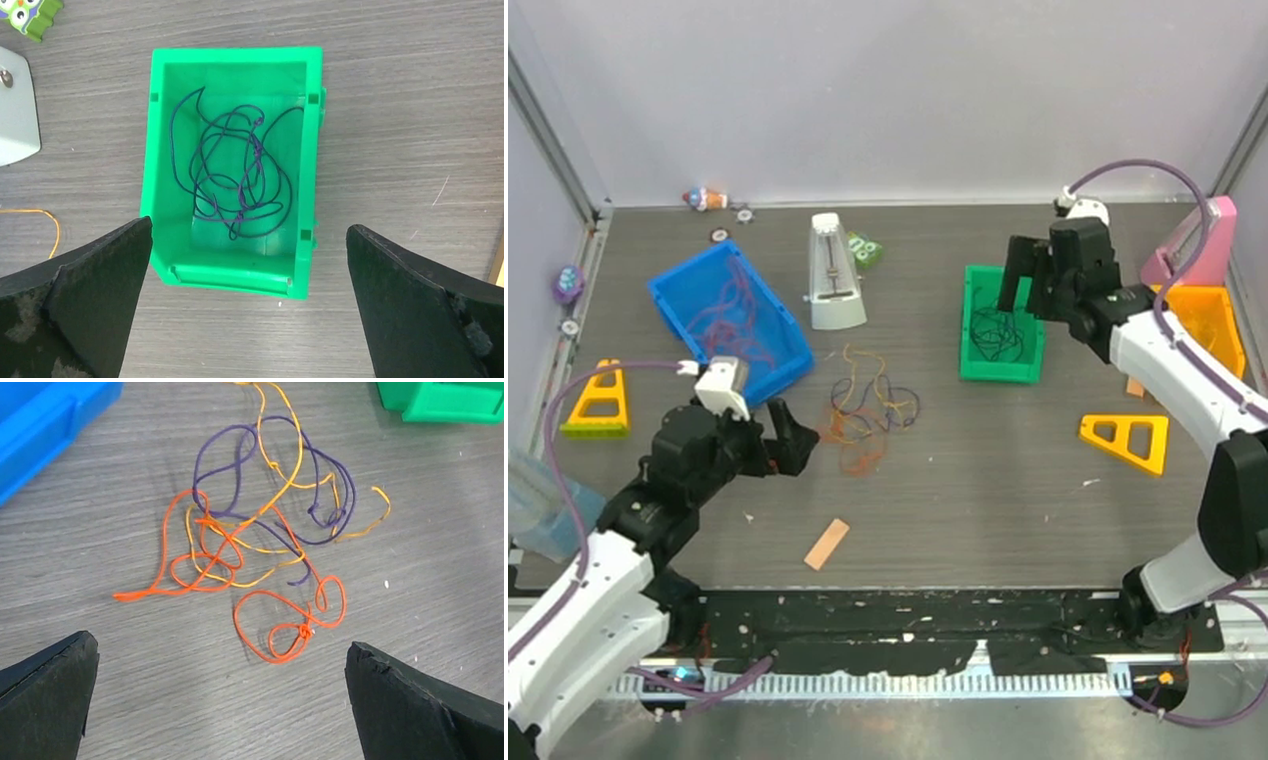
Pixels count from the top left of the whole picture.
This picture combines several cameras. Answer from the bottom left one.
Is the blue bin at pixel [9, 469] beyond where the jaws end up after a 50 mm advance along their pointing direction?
yes
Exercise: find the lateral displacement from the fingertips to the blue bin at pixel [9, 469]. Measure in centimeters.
left 10.0 cm
